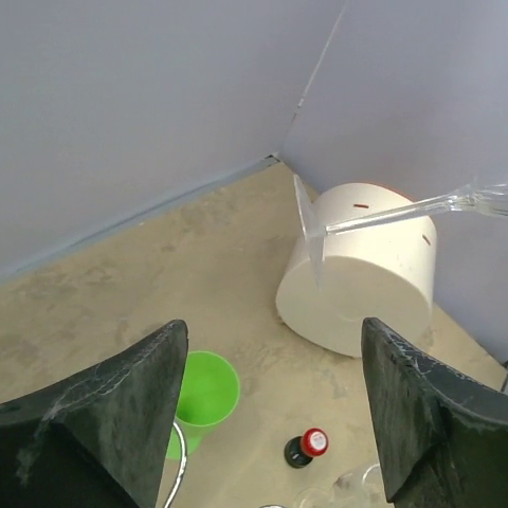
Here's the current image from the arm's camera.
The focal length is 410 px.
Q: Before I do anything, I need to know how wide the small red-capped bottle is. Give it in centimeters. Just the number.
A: 3.2
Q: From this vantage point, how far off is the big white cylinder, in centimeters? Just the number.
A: 54.7
